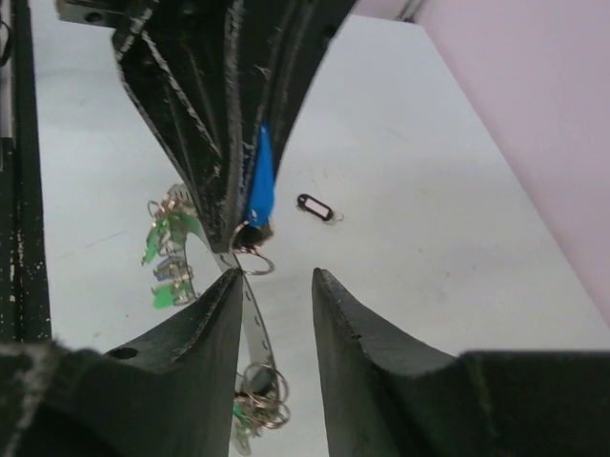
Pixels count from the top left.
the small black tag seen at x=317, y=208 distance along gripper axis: 26.0 centimetres.
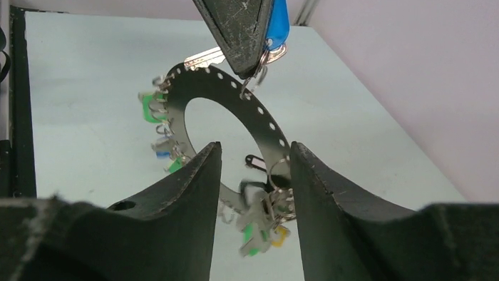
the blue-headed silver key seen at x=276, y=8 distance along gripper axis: 5.0 centimetres.
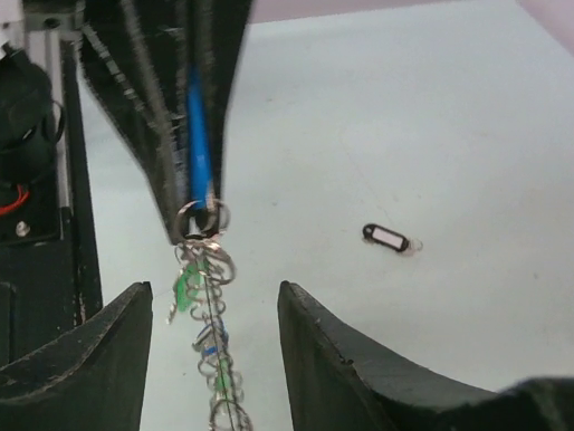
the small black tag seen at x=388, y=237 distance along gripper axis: 23.5 centimetres.
